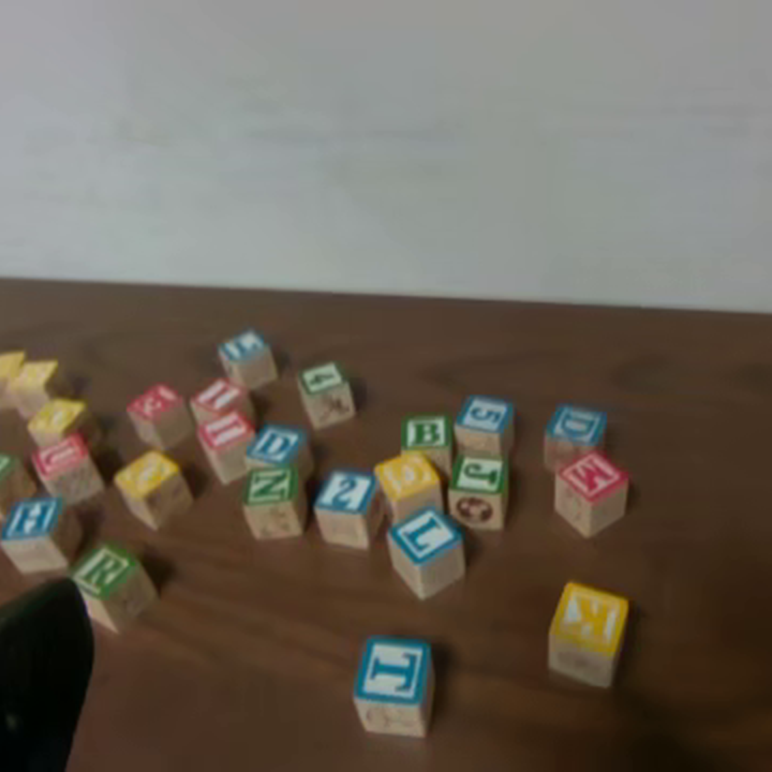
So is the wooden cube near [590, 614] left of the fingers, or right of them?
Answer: Right, as far as I can tell.
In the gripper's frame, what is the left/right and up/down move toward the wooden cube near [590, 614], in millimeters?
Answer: The sideways and vertical offset from the gripper's axis to the wooden cube near [590, 614] is 74 millimeters right and 158 millimeters down.
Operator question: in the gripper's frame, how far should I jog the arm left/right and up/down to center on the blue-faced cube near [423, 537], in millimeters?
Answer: It's 4 millimeters left and 153 millimeters down in the gripper's frame.
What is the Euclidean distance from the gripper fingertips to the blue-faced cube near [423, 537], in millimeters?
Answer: That's about 273 millimeters.
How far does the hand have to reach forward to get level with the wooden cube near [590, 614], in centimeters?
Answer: Approximately 17.5 centimeters.
